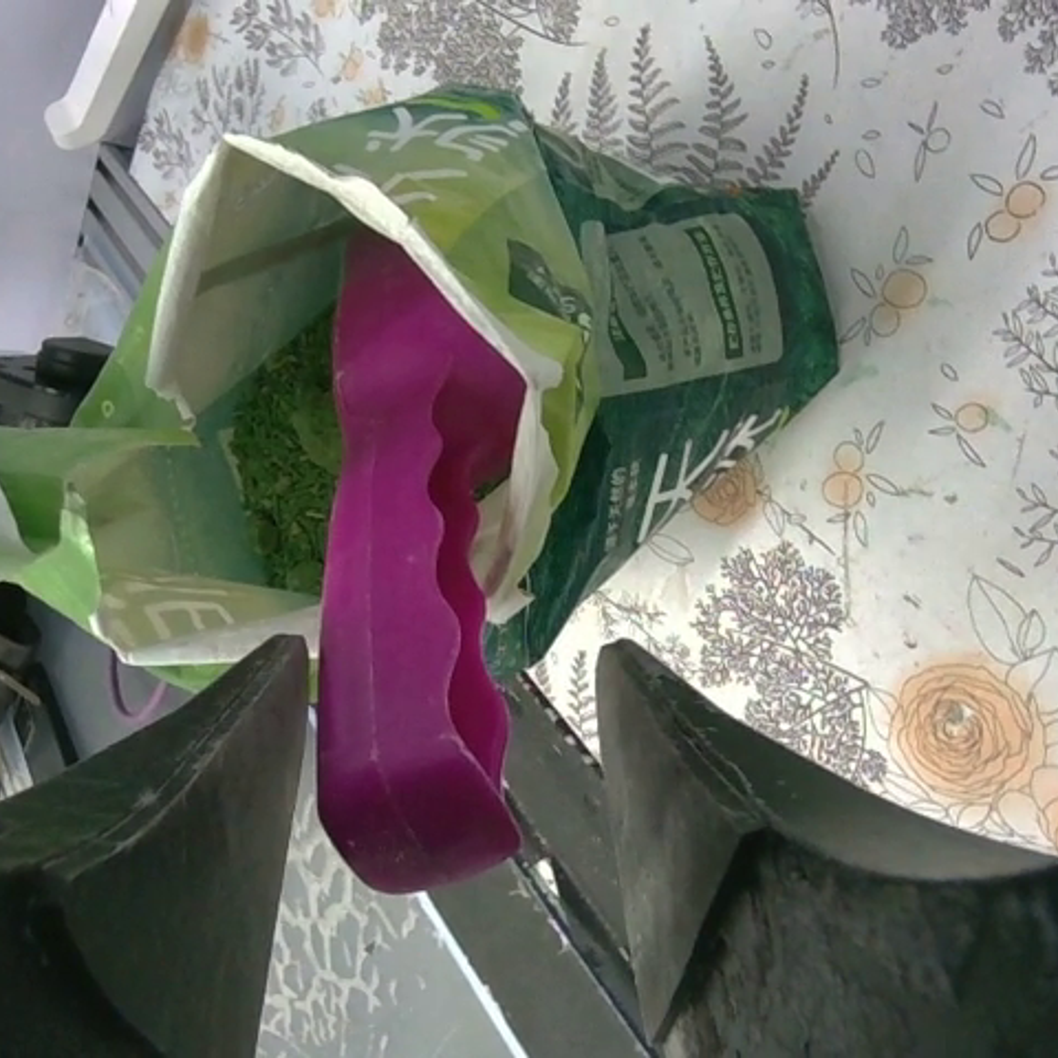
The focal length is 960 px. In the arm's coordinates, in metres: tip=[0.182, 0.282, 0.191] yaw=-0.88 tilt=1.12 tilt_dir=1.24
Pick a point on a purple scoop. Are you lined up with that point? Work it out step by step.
Purple scoop: pixel (406, 574)
Where the gripper would land if it went straight down: (933, 601)
Gap right in the image ≈ 0.007 m (measured parallel to the ground, though from here the point appears left of the landing spot)
Gap up in the image ≈ 0.013 m
Image right, in the arm's axes = (cos(yaw), sin(yaw)) = (cos(-0.88), sin(-0.88)) = (0.637, -0.771)
Image up, in the arm's axes = (-sin(yaw), cos(yaw)) = (0.771, 0.637)
Move = gap right × image right + gap up × image up = 0.007 × (0.637, -0.771) + 0.013 × (0.771, 0.637) = (0.014, 0.003) m
Target = tip + move = (0.182, 0.282) + (0.014, 0.003) = (0.196, 0.285) m
Distance to move = √(0.014² + 0.003²) = 0.014 m
Lined up (within 0.02 m)? 0.014 < 0.02, so yes
